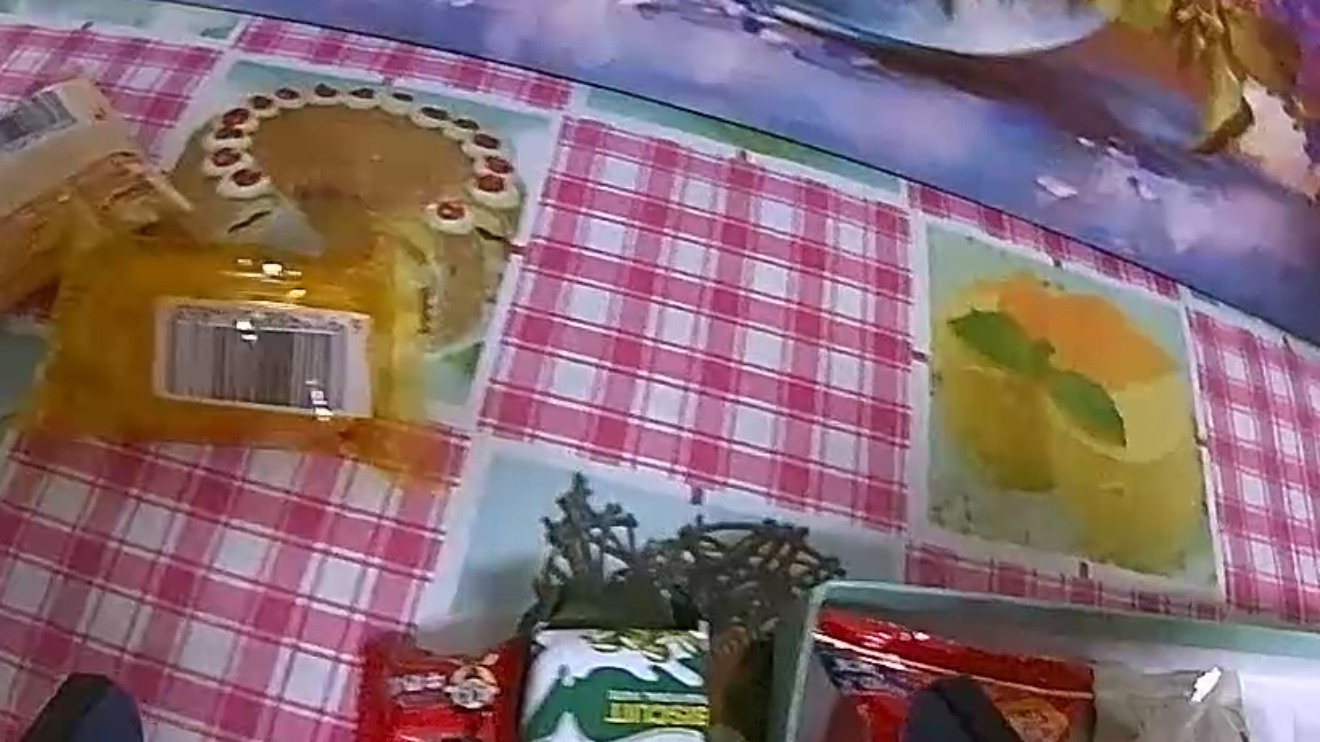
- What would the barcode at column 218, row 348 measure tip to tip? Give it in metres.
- About 0.049 metres.
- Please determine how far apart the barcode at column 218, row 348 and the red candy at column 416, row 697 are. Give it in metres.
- About 0.091 metres.
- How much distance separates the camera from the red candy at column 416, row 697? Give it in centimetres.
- About 21.3 centimetres.
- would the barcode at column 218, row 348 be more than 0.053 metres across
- No.
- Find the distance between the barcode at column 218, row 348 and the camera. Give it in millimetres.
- About 219 millimetres.
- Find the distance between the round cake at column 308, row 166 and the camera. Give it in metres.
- About 0.301 metres.
